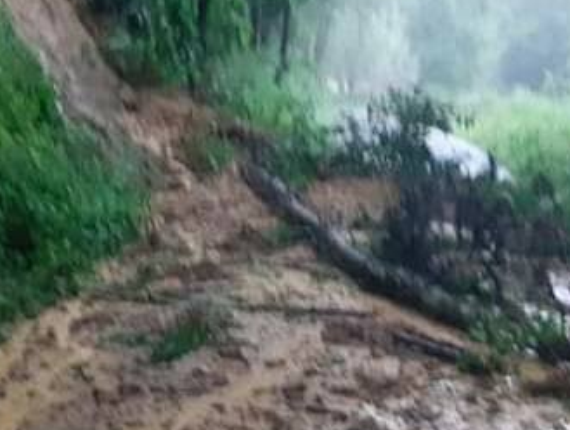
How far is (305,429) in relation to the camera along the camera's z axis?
22.4ft

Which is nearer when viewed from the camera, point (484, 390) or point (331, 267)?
point (484, 390)

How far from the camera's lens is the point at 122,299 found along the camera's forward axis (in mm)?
8979

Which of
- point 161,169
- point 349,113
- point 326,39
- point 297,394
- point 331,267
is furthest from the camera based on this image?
point 326,39

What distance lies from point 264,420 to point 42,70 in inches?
272

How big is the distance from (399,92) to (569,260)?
552cm

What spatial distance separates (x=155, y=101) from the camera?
15.3m

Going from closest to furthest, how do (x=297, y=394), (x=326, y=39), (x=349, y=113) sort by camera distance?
(x=297, y=394) → (x=349, y=113) → (x=326, y=39)

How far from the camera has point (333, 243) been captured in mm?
10666

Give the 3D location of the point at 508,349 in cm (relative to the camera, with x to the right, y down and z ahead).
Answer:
(152, 91, 823)

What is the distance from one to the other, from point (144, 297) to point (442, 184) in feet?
15.3

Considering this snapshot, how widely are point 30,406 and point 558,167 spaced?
11029mm

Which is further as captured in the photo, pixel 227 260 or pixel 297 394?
pixel 227 260

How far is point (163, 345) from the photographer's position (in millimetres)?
7929

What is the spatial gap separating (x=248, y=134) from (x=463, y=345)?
7520 mm

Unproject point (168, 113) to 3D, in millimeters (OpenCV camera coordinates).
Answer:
(-1459, -1271, 15167)

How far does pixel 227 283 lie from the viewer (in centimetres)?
961

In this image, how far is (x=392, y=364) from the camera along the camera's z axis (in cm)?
796

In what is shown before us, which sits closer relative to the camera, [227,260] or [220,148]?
[227,260]

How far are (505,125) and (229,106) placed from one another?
10.4 meters

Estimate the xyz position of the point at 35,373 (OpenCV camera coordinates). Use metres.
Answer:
(-1.55, 0.98, 7.42)

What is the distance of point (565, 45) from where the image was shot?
59429 mm

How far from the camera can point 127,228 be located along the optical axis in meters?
10.8
